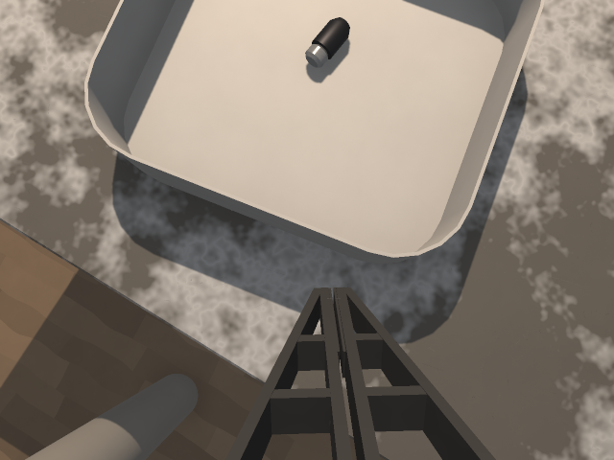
Please give distance of the surface at (230,232) from the plug near (327,41). Give it in cm. Return JSON. -> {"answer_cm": 18.4}
Please give distance of the surface at (576,8) from the bin near (308,127). Give it in cm. Return JSON. -> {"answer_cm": 27.3}
Please give distance of the surface at (286,240) from the surface at (345,152). Give it in cm. Return JSON. -> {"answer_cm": 9.3}
Please give distance of the surface at (398,309) from the surface at (186,284). Give it in cm. Return JSON. -> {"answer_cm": 18.1}
How far does the bin near (308,127) lie from the point of view of this shot in cm? Return JSON. -> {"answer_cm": 43.4}
What's the distance from my viewpoint to the plug near (327,41) in cm? Return JSON. -> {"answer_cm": 42.2}
What is the depth value of the surface at (398,309) in cm? Return JSON. -> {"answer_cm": 41.7}
What's the camera's distance to the surface at (230,232) in cm? Return JSON. -> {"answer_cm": 42.4}
